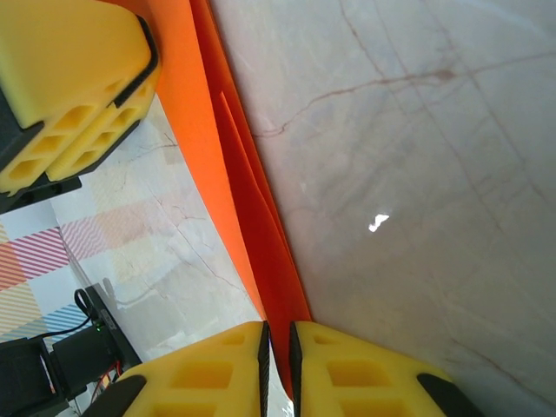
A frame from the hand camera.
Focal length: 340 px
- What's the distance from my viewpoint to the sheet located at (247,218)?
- 0.088 meters
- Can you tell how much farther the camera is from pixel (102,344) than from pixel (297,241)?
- 0.320 meters
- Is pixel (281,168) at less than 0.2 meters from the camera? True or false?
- True
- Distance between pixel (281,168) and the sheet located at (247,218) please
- 0.017 meters
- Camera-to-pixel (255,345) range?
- 0.075 meters
